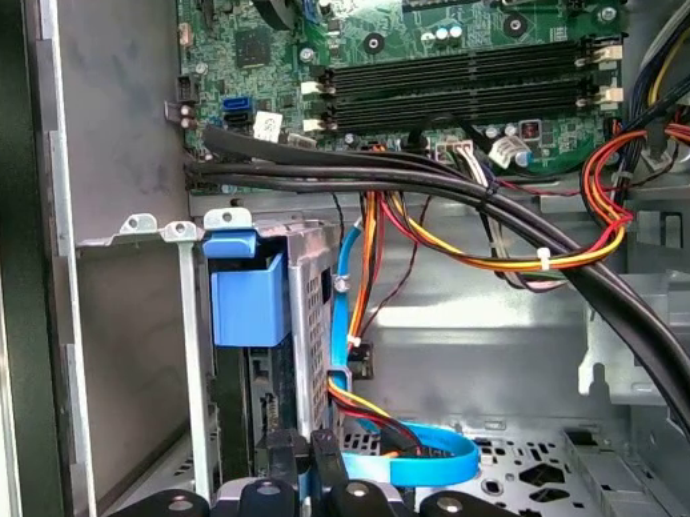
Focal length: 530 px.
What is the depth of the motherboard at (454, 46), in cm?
28.8
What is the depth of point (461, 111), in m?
0.284
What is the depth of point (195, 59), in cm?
32.9
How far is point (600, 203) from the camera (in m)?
0.237
